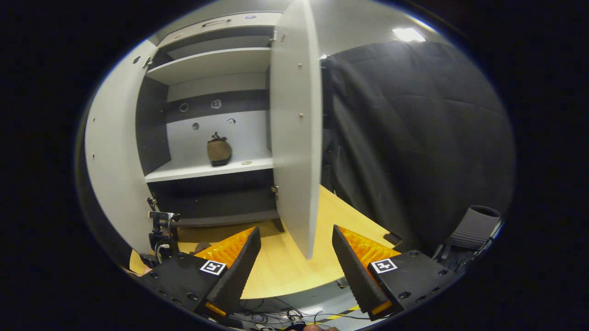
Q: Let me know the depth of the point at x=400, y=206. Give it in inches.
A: 28.6 inches
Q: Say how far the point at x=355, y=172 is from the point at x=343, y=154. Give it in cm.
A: 21.0 centimetres
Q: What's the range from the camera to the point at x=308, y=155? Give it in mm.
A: 203 millimetres
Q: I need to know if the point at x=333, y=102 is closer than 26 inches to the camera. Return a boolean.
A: false
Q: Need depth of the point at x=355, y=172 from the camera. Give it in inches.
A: 40.5 inches
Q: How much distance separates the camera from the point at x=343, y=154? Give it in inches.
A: 45.1 inches
